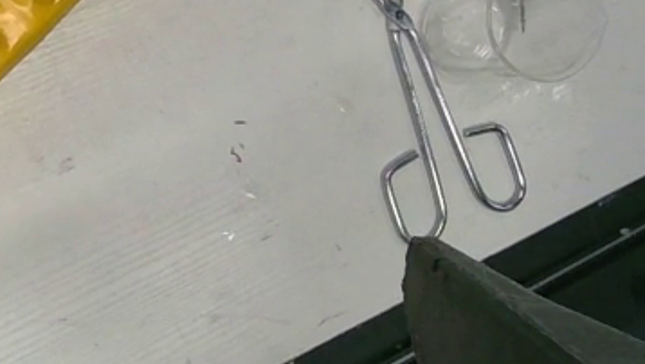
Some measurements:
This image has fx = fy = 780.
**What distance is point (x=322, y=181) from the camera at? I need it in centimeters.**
40.2 centimeters.

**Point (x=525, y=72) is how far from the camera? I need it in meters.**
0.436 meters.

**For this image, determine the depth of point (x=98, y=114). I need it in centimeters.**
36.1 centimeters.

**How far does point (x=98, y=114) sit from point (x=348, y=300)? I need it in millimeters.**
160 millimeters.

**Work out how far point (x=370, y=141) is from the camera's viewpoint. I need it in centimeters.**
40.9 centimeters.

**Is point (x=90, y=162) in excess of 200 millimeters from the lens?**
Yes.

